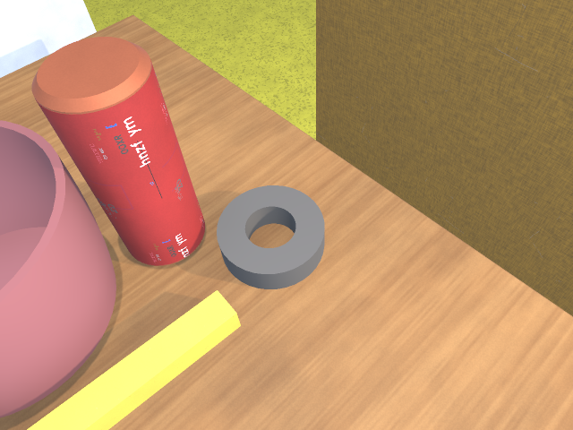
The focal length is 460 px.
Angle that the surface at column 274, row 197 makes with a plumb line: 90 deg
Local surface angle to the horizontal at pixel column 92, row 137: 90 deg
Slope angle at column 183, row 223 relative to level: 90 deg
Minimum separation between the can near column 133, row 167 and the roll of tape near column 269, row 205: 1.2 cm
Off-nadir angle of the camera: 37 deg
